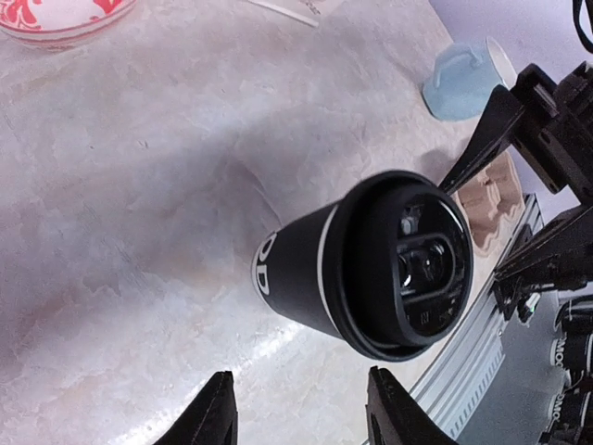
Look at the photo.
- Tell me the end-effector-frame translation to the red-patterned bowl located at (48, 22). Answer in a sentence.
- Go 17.3 cm to the left, 14.6 cm up and 13.4 cm forward.
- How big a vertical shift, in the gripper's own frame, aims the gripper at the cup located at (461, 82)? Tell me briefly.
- 9.1 cm up in the wrist view.
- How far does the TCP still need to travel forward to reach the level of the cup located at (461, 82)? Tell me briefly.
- Roughly 28.6 cm.
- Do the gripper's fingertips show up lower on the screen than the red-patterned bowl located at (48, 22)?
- Yes.
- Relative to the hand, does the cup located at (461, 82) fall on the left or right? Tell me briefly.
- Right, that's it.
